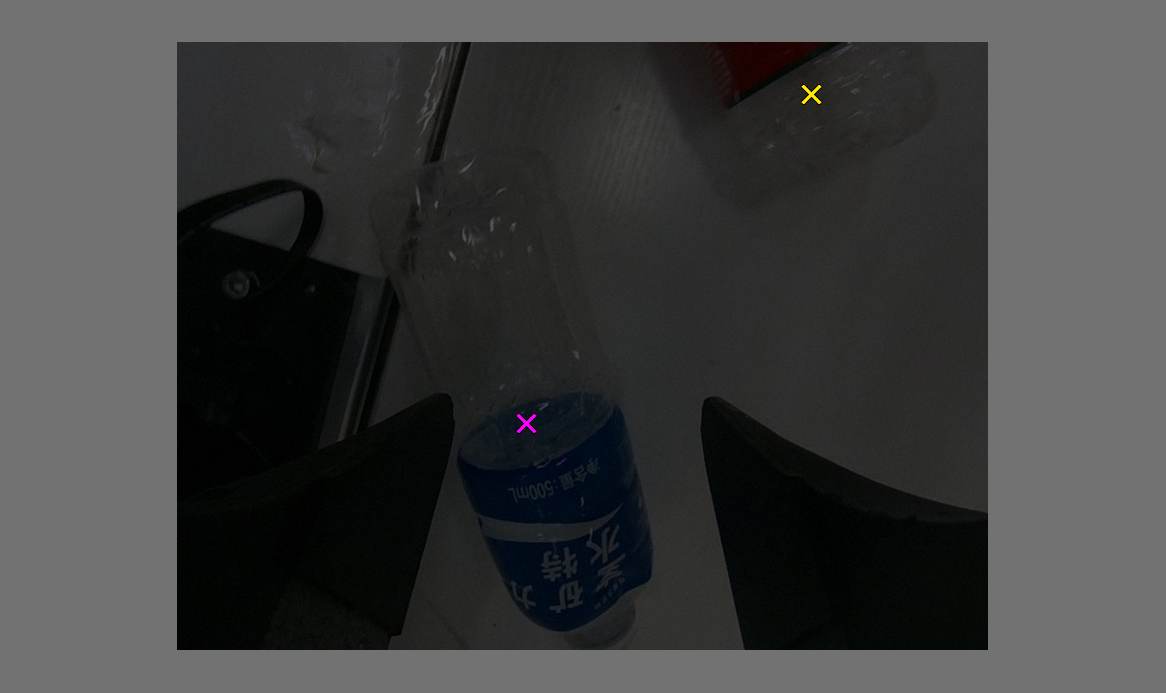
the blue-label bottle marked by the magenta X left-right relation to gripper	left
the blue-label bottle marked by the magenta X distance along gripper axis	1.2 cm
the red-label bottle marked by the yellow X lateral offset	right 9.6 cm
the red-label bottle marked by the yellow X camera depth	20.6 cm
